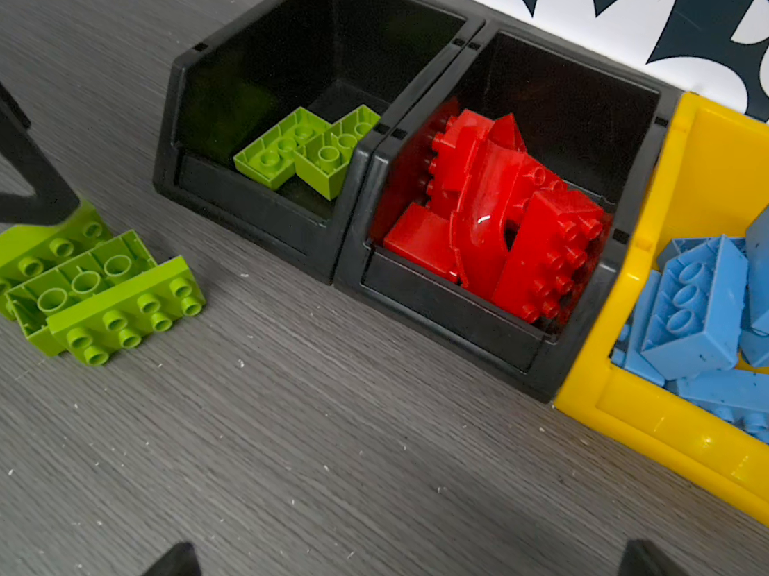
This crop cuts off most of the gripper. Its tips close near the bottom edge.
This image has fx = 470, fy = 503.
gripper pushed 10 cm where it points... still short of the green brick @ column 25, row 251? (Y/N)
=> Y
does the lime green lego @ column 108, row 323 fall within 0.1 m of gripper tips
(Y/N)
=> N
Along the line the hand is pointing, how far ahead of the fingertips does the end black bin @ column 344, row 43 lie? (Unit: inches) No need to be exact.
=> approx. 13 in
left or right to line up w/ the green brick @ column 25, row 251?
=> left
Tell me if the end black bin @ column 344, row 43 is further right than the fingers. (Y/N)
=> N
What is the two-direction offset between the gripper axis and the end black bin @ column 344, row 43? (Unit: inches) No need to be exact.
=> left: 2 in and up: 4 in
